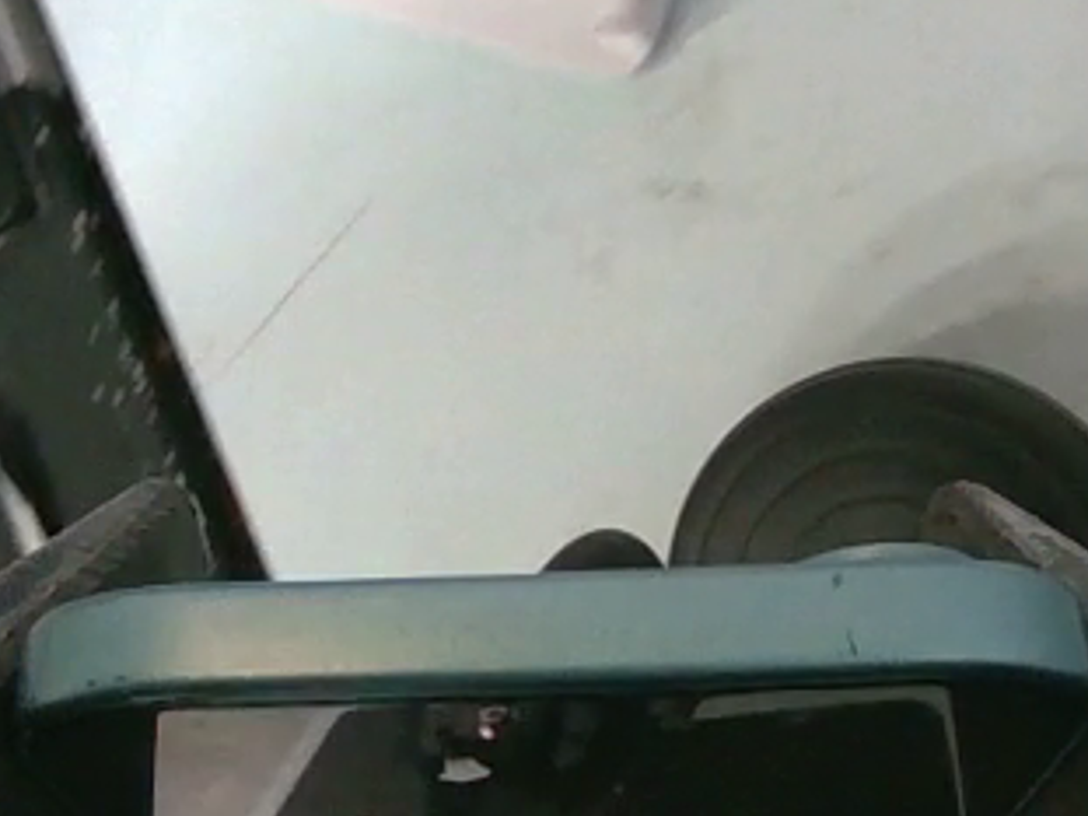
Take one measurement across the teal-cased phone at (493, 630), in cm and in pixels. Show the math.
True size ≈ 7.1 cm
Edges: (24, 642), (1081, 617)
Apparent size = sqrt((1081 - 24)^2 + (642 - 617)^2) = 1057 px
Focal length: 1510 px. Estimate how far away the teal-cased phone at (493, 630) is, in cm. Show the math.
Depth = focal length * true size / apparent size = 1510 * 7.1 / 1057 = 10.1 cm
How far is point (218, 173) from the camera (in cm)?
44.5
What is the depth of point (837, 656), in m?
0.096
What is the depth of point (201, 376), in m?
0.439
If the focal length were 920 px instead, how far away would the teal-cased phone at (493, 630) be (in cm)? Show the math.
Depth = focal length * true size / apparent size = 920 * 7.1 / 1057 = 6.2 cm
